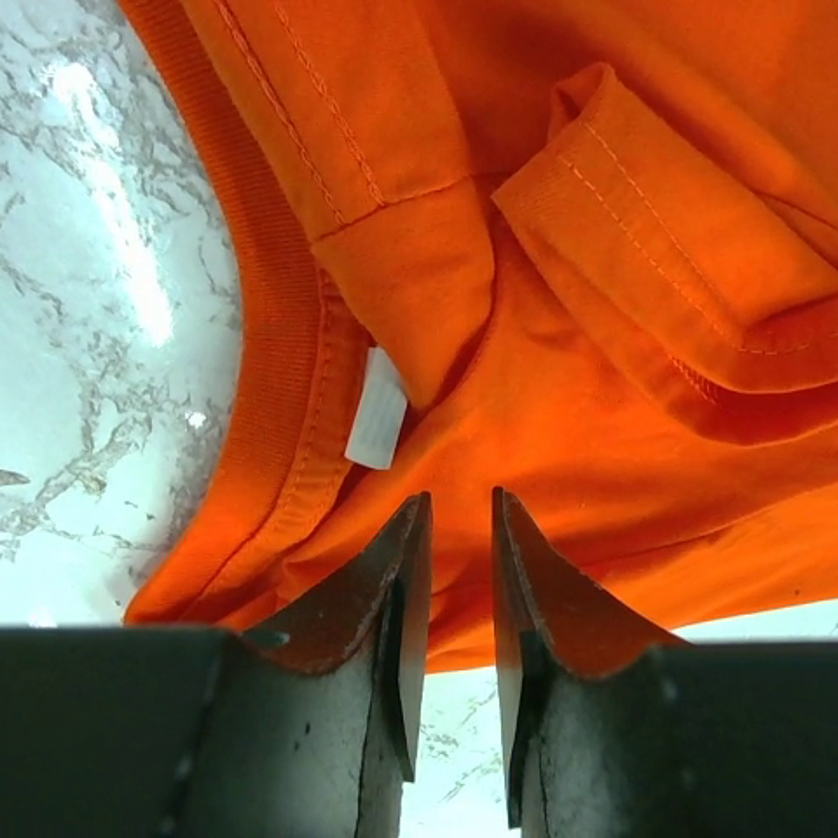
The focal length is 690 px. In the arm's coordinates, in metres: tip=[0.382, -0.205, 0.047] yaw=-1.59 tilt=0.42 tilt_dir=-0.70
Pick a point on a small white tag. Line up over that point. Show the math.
Small white tag: at (379, 414)
Spot straight below the gripper: (439, 464)
Error right in the picture ≈ -0.014 m
Error up in the picture ≈ 0.020 m
Picture right, in the arm's axes = (cos(yaw), sin(yaw)) = (cos(-1.59), sin(-1.59)) = (-0.019, -1.000)
Picture up, in the arm's axes = (-sin(yaw), cos(yaw)) = (1.000, -0.019)
Move = error right × picture right + error up × picture up = -0.014 × (-0.019, -1.000) + 0.020 × (1.000, -0.019) = (0.020, 0.014) m
New position = tip + move = (0.382, -0.205) + (0.020, 0.014) = (0.402, -0.191) m
Length of the move = √(0.020² + 0.014²) = 0.024 m
Lined up before moving (within 0.02 m)? 0.024 ≥ 0.02, so no
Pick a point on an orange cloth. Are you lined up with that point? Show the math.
Orange cloth: at (674, 257)
Spot straight below the gripper: (439, 464)
Error right in the picture ≈ 0.049 m
Error up in the picture ≈ 0.049 m
Picture right, in the arm's axes = (cos(yaw), sin(yaw)) = (cos(-1.59), sin(-1.59)) = (-0.019, -1.000)
Picture up, in the arm's axes = (-sin(yaw), cos(yaw)) = (1.000, -0.019)
Move = error right × picture right + error up × picture up = 0.049 × (-0.019, -1.000) + 0.049 × (1.000, -0.019) = (0.048, -0.050) m
New position = tip + move = (0.382, -0.205) + (0.048, -0.050) = (0.430, -0.255) m
Length of the move = √(0.048² + (-0.050)²) = 0.069 m
Lined up (within 0.02 m)? 0.069 ≥ 0.02, so no
